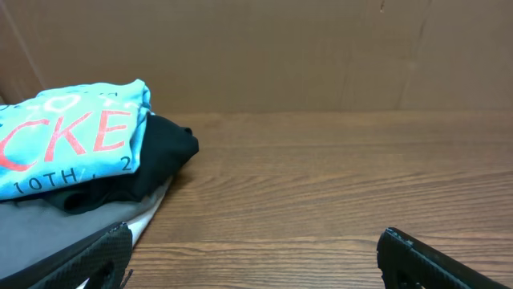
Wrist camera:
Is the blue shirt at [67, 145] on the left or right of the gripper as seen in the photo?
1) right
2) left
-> 2
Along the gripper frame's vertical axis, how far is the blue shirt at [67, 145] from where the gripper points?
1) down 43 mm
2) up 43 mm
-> 1
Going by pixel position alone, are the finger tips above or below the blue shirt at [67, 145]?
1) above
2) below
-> 2
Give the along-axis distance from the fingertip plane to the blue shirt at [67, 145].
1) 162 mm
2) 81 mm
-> 1
